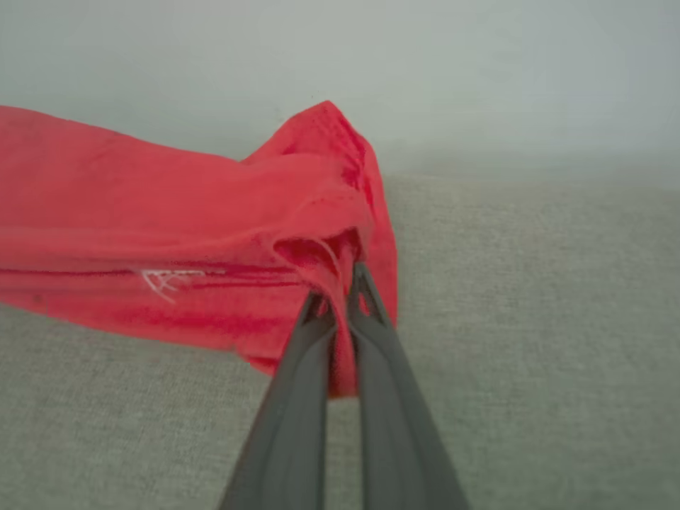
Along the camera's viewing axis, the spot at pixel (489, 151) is 35.3 cm out.
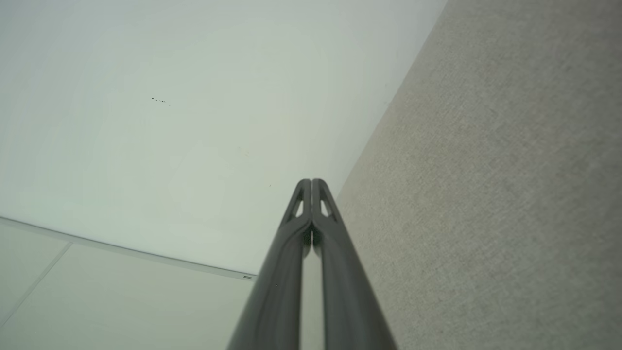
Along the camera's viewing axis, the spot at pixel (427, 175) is 24.3 cm out.
